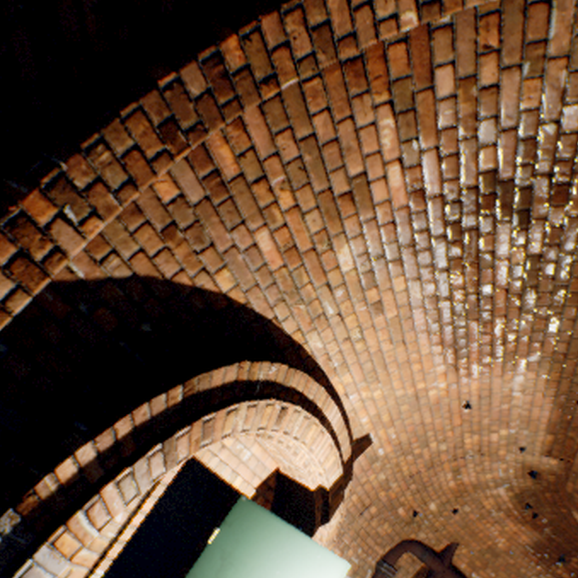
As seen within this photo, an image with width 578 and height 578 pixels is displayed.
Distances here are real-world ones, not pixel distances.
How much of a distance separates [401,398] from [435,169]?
2.35 meters

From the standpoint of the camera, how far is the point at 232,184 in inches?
101

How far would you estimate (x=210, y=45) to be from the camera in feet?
6.72

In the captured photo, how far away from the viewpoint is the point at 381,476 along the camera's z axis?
18.5 ft

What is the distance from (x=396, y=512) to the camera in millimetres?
6562

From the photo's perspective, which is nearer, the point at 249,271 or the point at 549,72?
the point at 549,72

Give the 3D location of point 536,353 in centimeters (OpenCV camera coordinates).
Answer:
(197, 52, 417)

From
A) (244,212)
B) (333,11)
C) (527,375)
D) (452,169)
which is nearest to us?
(333,11)

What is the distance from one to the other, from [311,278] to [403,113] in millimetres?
1019

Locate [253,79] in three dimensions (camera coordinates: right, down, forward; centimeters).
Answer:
(-12, -75, 218)

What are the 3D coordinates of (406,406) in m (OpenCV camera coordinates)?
(1.07, 1.07, 4.75)

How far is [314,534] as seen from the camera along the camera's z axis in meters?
4.65

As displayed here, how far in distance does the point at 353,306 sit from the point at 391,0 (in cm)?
178

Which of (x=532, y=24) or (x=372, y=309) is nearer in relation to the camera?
(x=532, y=24)

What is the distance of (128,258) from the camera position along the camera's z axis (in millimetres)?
2439

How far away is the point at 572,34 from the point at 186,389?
88.5 inches

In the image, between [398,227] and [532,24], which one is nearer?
[532,24]

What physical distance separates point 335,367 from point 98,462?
1.95 m

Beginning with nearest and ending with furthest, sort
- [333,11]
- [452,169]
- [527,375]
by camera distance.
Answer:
[333,11]
[452,169]
[527,375]

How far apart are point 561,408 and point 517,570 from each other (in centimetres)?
461

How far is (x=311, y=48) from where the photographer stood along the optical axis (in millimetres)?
2198

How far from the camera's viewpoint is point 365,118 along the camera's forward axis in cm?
259

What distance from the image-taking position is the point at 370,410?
455cm
